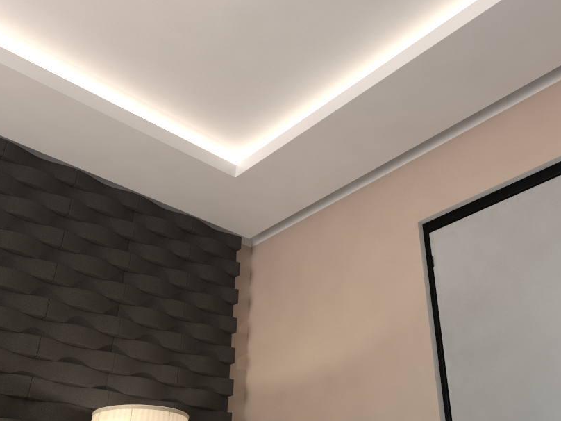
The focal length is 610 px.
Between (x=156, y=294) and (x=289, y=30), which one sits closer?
(x=289, y=30)

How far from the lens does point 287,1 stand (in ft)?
9.10

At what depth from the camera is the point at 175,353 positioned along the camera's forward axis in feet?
12.0

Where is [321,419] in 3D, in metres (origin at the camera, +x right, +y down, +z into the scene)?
(0.23, 1.15, 3.34)

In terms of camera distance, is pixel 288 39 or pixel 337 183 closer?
pixel 288 39

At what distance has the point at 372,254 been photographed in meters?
3.48

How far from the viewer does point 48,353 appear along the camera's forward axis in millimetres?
3126

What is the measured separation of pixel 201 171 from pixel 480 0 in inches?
71.9

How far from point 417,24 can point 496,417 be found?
1.83m

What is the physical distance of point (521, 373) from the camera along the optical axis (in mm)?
2586

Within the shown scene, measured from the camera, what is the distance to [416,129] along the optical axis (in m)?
3.25

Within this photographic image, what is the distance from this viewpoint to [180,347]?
3645mm

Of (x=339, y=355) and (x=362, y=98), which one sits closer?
(x=362, y=98)

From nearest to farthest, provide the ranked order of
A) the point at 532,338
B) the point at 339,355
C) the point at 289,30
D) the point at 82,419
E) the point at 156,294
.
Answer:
the point at 532,338
the point at 289,30
the point at 82,419
the point at 339,355
the point at 156,294

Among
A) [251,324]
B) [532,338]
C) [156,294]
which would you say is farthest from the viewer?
[251,324]

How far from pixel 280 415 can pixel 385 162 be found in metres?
1.61

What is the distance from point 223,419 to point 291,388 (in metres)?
0.45

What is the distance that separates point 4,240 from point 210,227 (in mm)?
1348

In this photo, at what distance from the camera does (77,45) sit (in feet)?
10.0

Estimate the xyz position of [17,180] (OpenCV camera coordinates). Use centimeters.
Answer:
(-139, -16, 338)

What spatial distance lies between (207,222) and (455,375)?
6.81ft

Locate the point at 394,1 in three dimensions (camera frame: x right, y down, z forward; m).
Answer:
(0.52, -0.95, 2.74)

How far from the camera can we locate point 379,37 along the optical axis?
116 inches
